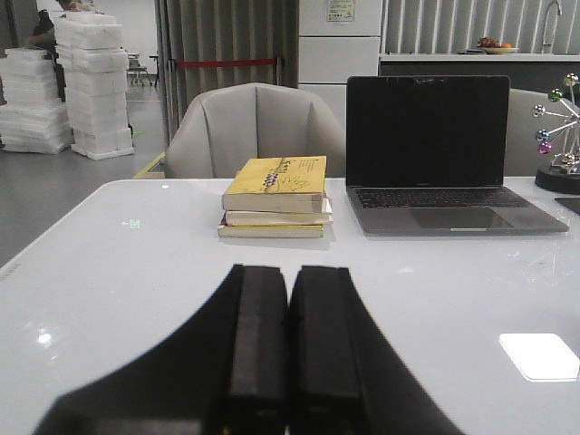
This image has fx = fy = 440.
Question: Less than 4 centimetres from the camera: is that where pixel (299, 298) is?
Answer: No

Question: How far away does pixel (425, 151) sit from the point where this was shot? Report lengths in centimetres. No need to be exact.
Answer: 84 centimetres

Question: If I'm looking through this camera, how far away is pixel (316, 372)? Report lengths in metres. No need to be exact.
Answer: 0.08 metres

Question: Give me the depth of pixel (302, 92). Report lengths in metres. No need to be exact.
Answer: 1.24 metres

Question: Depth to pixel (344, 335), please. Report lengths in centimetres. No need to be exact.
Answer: 9 centimetres

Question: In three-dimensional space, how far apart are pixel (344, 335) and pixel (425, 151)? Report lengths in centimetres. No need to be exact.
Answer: 80 centimetres

